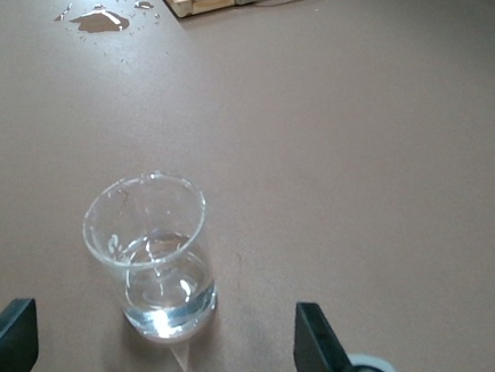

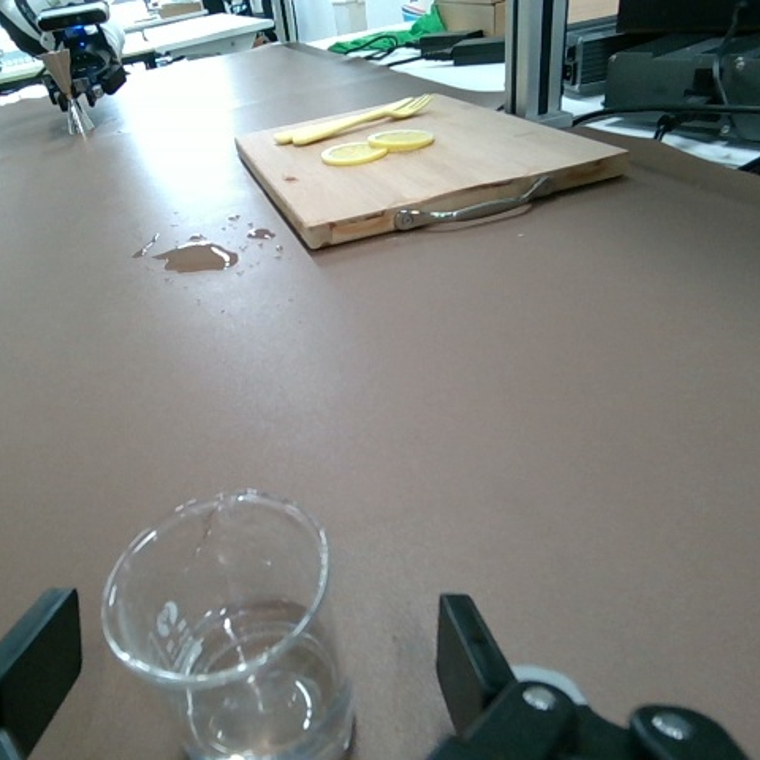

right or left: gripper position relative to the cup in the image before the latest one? right
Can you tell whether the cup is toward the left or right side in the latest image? left
